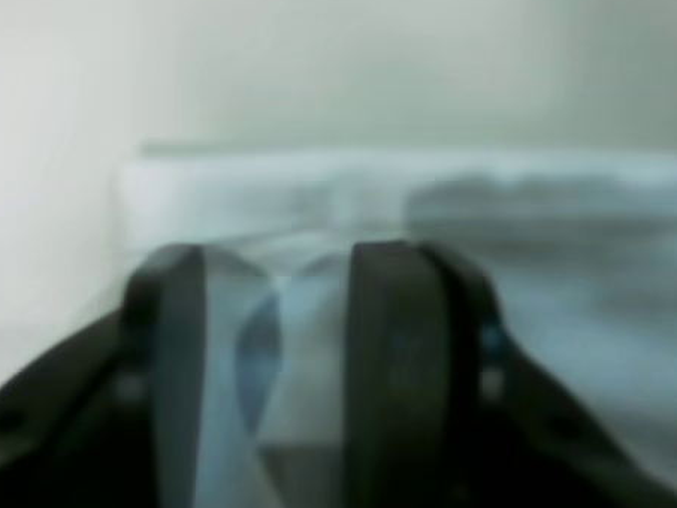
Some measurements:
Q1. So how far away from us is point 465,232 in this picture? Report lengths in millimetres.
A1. Around 147 mm

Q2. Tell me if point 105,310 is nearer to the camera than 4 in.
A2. No

